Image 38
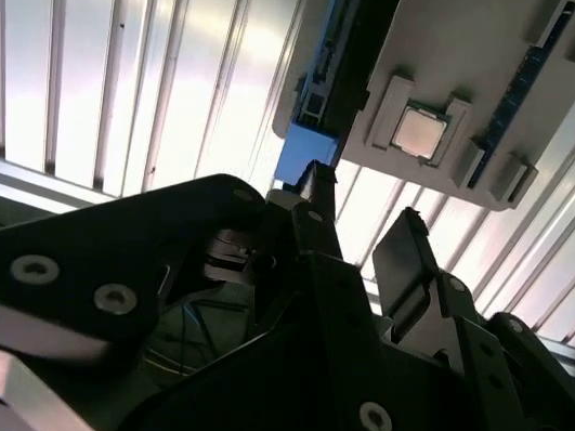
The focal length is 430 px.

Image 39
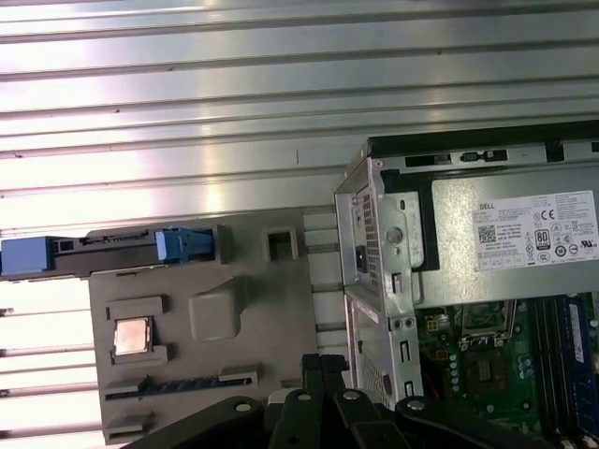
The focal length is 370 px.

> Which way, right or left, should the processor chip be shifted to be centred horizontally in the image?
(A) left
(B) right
(B)
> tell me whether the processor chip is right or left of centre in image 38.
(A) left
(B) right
(B)
